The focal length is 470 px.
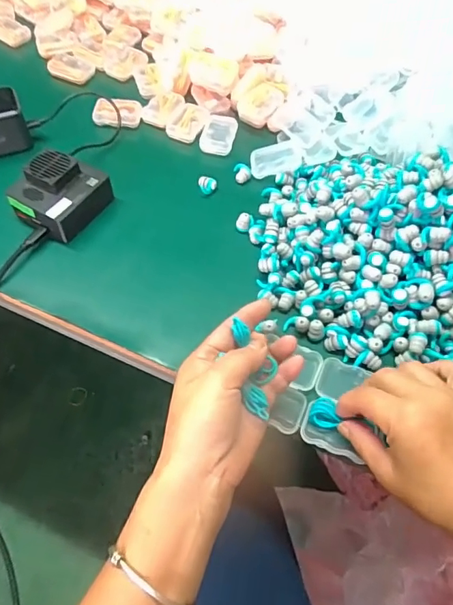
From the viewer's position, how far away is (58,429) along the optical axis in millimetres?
1127

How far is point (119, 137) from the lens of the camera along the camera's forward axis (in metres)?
0.555

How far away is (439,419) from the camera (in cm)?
29.0

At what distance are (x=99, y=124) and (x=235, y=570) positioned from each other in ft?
1.678

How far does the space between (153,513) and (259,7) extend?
0.626 metres

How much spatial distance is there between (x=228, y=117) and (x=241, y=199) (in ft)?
0.408

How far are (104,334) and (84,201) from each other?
0.450ft

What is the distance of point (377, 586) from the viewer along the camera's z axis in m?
0.468

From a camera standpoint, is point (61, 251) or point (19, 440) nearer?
point (61, 251)

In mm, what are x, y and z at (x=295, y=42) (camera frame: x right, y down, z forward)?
(88, -333, 605)

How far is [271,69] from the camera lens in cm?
58.4

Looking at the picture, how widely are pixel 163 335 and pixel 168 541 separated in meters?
0.185

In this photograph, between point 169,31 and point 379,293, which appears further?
point 169,31

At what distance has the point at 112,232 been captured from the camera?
1.581ft

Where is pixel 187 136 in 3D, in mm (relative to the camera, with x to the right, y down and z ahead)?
(-45, -194, 550)

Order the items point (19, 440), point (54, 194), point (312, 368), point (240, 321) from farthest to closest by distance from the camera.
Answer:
1. point (19, 440)
2. point (54, 194)
3. point (312, 368)
4. point (240, 321)

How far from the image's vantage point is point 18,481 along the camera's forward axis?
3.567 ft

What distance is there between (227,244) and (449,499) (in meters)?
0.294

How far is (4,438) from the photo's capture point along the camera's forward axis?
1108 mm

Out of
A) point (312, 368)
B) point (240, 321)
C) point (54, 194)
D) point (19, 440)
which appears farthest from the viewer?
point (19, 440)

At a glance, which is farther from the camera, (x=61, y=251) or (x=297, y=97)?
(x=297, y=97)

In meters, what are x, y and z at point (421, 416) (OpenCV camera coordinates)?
(0.121, 0.071, 0.291)

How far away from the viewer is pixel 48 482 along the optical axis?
1.092 meters
